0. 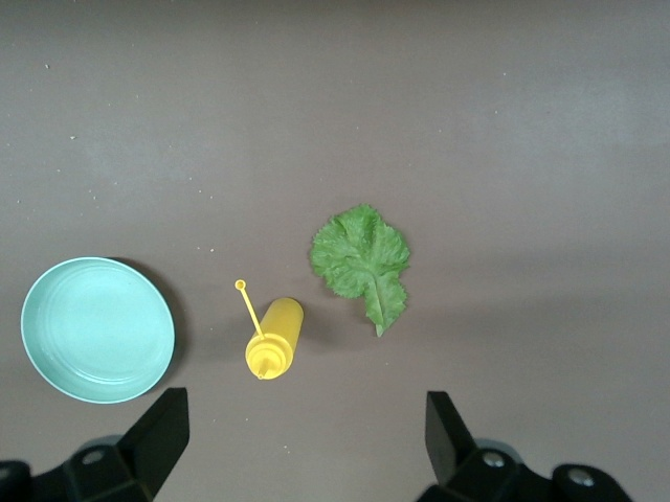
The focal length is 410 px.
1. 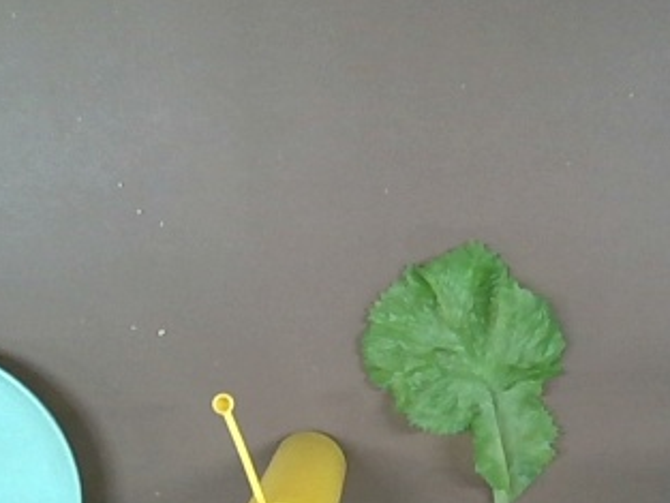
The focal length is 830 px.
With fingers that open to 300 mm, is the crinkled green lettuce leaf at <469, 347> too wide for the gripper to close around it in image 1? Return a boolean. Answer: False
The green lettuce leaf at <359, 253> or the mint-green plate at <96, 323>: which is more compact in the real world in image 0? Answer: The green lettuce leaf
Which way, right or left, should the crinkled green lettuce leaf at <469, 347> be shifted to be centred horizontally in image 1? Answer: Left
